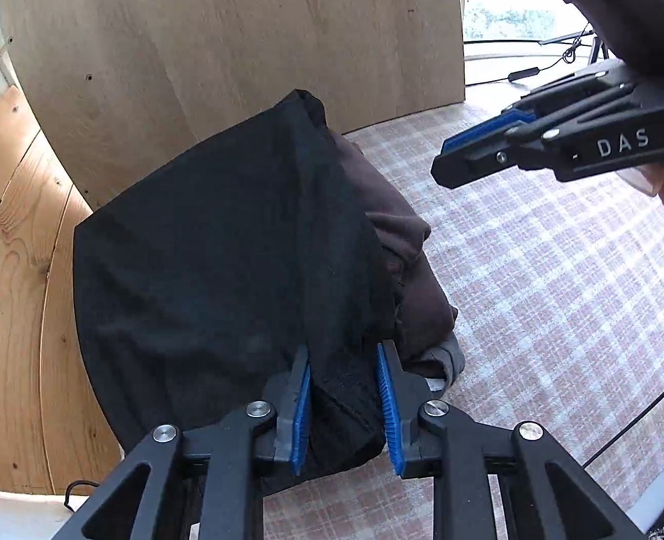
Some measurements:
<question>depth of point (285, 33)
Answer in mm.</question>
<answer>~280 mm</answer>
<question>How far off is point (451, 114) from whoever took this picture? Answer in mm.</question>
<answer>~398 mm</answer>
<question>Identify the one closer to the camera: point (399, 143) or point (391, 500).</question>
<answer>point (391, 500)</answer>
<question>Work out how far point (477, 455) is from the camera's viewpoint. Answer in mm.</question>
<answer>~55 mm</answer>
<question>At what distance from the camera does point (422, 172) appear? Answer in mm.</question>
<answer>~351 mm</answer>
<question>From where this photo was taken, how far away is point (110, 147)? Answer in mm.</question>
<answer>~301 mm</answer>
